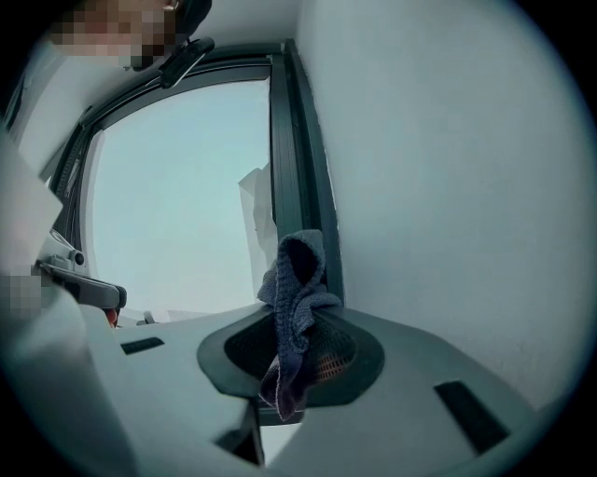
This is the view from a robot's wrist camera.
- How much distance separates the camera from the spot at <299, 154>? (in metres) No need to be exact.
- 0.17 m
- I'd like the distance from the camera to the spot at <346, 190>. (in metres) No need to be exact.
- 0.14 m
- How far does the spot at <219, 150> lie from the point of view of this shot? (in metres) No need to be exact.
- 0.30 m
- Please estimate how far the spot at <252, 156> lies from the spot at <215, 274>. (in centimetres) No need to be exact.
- 31 cm
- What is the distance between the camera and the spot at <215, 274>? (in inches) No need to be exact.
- 12 in
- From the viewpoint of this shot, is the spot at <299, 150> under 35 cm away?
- Yep
